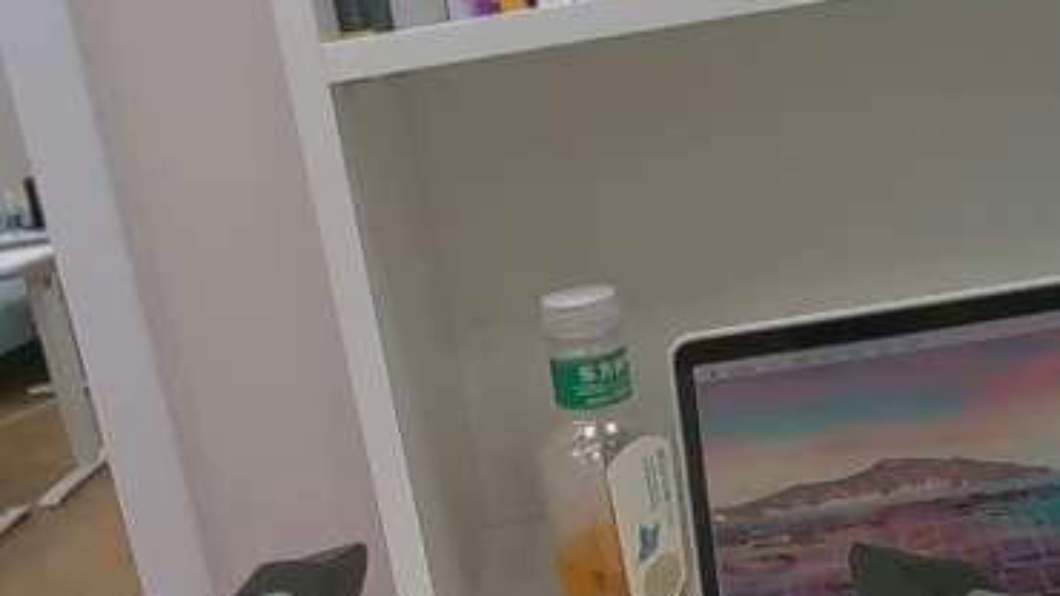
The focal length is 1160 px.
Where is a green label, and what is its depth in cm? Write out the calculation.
Location: (591, 382)
Edges: (553, 387), (630, 374)
Span in pixels = sqrt((630 - 553)**2 + (387 - 374)**2) = 78 px
True span ~ 3.8 cm
Distance from the camera = focal length * true span / span in pixels = 1160 * 3.8 / 78 = 56.5 cm
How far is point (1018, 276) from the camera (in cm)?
79.2
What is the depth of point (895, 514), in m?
0.482
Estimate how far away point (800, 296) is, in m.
0.788
